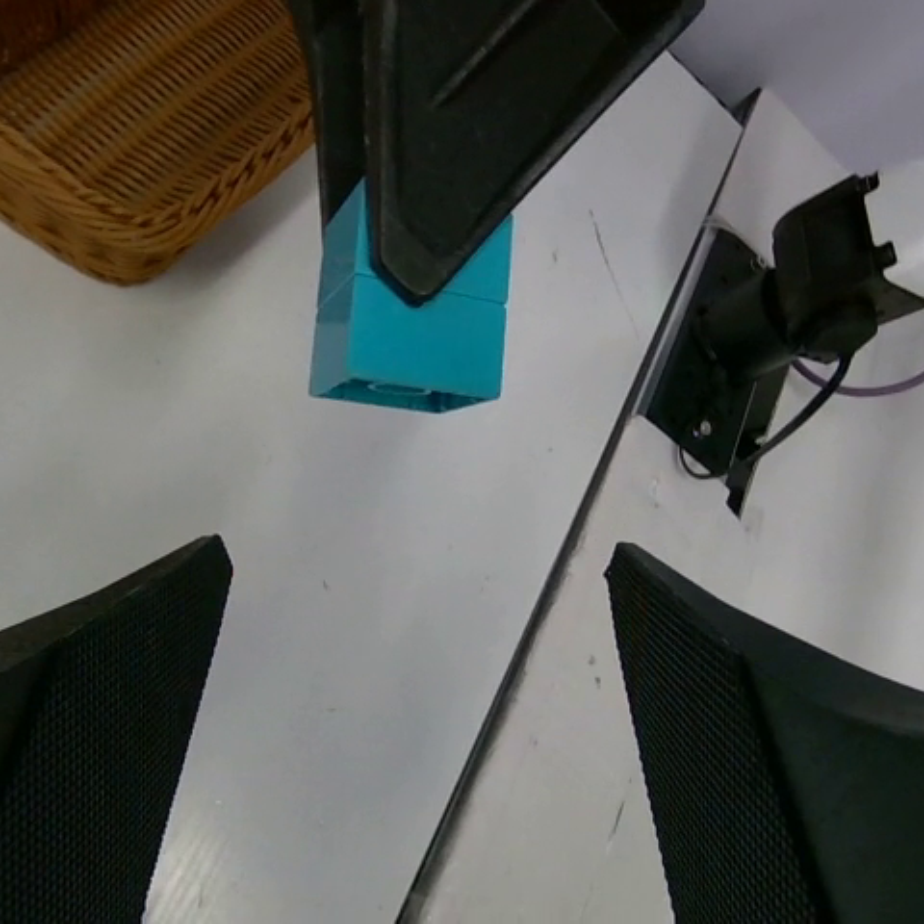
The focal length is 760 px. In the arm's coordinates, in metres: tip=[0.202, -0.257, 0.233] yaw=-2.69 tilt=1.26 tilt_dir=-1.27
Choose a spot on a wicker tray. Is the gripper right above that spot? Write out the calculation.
Wicker tray: pixel (110, 126)
Going straight down, the gripper lands at: (212, 654)
Offset right in the picture ≈ -0.083 m
Offset up in the picture ≈ 0.250 m
Picture right, in the arm's axes = (cos(yaw), sin(yaw)) = (cos(-2.69), sin(-2.69)) = (-0.900, -0.436)
Picture up, in the arm's axes = (-sin(yaw), cos(yaw)) = (0.436, -0.900)
Move = offset right × picture right + offset up × picture up = -0.083 × (-0.900, -0.436) + 0.250 × (0.436, -0.900) = (0.184, -0.189) m
New position = tip + move = (0.202, -0.257) + (0.184, -0.189) = (0.386, -0.446) m
Distance to move = √(0.184² + (-0.189)²) = 0.264 m
Lined up (within 0.02 m)? 0.264 ≥ 0.02, so no
